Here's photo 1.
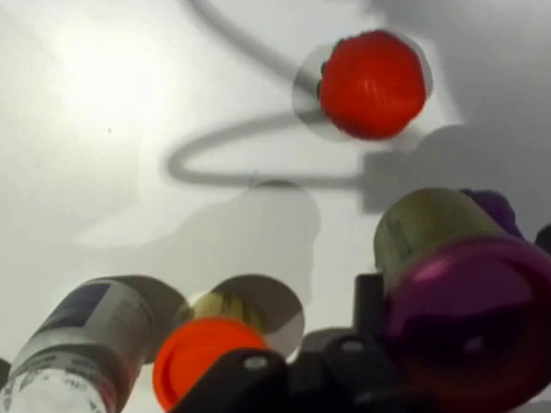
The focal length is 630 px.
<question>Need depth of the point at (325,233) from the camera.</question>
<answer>around 12.1 inches</answer>
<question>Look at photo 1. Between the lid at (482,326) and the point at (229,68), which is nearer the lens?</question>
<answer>the lid at (482,326)</answer>
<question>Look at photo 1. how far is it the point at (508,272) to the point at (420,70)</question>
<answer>around 5.6 inches</answer>
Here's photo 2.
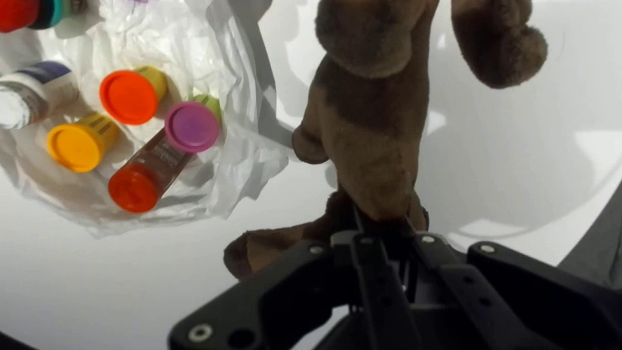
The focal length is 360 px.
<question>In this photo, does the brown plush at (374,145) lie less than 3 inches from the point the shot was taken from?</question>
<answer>nope</answer>
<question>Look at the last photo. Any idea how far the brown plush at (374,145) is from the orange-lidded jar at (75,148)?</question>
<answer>around 13.5 inches</answer>
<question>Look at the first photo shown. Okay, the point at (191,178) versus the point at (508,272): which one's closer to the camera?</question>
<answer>the point at (508,272)</answer>
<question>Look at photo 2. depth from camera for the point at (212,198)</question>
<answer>around 14.2 inches</answer>
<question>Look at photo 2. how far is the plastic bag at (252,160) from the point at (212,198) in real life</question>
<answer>around 2.5 inches</answer>
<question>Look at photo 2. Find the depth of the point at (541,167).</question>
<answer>around 16.5 inches</answer>
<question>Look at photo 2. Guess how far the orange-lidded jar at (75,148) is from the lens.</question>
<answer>around 14.0 inches</answer>
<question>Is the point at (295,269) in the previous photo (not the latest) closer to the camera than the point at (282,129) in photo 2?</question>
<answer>yep</answer>
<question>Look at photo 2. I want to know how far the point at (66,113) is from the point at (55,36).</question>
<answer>around 3.1 inches</answer>
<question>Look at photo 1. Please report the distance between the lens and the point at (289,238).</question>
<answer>around 12.1 inches</answer>
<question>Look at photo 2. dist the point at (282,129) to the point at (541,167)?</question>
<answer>around 12.1 inches</answer>
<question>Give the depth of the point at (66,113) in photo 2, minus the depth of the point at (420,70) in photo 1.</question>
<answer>4.8 inches</answer>
